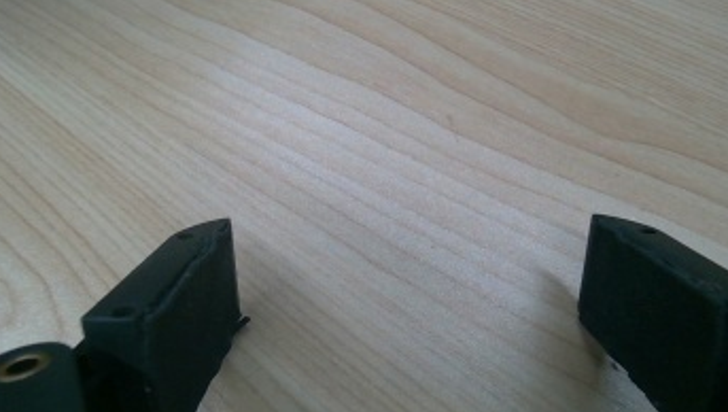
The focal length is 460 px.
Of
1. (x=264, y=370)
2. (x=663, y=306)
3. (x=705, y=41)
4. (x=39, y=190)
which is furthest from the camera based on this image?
(x=705, y=41)

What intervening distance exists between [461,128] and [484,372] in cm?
6.5

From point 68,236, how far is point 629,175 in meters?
0.144

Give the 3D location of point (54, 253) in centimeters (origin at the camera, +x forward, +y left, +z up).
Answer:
(11.2, 7.5, -1.2)

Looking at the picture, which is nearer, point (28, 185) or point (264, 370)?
point (264, 370)

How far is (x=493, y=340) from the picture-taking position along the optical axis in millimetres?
101

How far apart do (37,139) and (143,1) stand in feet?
0.198

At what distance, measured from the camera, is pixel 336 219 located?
11.5 centimetres

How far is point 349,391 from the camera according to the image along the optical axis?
0.096m

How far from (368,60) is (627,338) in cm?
10.3

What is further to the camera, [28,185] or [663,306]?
[28,185]

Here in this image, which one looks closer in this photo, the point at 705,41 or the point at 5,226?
the point at 5,226

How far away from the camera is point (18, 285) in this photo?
109 millimetres

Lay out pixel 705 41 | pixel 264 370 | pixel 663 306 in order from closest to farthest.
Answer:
1. pixel 663 306
2. pixel 264 370
3. pixel 705 41

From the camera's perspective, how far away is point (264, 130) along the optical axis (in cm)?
12.9

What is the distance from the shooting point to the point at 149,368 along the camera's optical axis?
5.9 cm

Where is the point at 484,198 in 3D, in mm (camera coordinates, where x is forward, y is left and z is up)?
(118, -31, 2)

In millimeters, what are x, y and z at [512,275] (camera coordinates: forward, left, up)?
(108, -35, -16)

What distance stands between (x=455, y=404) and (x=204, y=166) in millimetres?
85

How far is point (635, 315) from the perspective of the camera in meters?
0.073

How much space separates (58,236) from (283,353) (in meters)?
0.065

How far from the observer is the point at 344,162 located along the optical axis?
12.4cm

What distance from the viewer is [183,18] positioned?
153 millimetres
